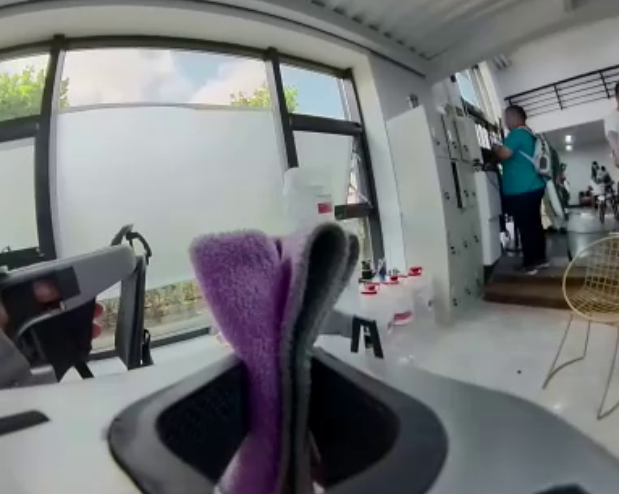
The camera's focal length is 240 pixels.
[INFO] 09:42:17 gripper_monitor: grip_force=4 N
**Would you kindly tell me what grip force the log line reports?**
The log line reports a grip force of 4 N.

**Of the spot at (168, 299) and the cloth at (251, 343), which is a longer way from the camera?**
The spot at (168, 299)

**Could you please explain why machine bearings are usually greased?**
Grease reduces friction and wear between the bearing's moving parts.

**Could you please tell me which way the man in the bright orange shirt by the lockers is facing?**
The man by the lockers is wearing a teal shirt, not an orange one, and he is facing left.

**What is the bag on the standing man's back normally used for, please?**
Carrying belongings

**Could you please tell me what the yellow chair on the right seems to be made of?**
Metal wire

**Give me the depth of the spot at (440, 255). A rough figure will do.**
1.9 m

